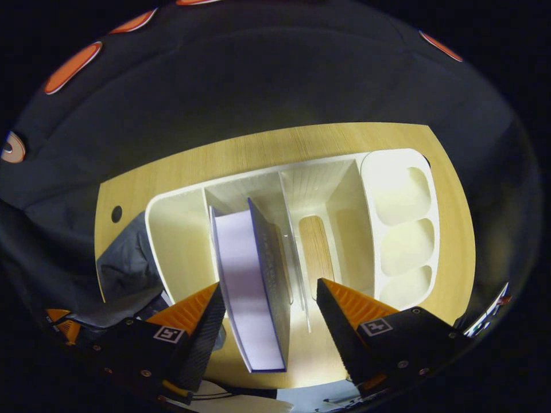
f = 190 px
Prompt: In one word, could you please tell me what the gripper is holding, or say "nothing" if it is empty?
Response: Nothing

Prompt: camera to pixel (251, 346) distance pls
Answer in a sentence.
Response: Pixel (251, 346) lies at roughly 9.2 cm from the camera.

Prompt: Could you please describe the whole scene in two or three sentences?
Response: A cream plastic organizer with several compartments sits on a light wooden surface, with a thick dark-covered book standing in one of its slots. Two black and orange gripper fingers with square printed markers reach in from the bottom of the view. Dark fabric with some orange patches surrounds the scene.

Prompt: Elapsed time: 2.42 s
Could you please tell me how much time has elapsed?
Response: The elapsed time is 2.42 s.

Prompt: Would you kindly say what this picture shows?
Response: It shows a wide-angle view of a gripper with black and orange fingers in front of a cream organizer holding a thick book on a wooden surface.

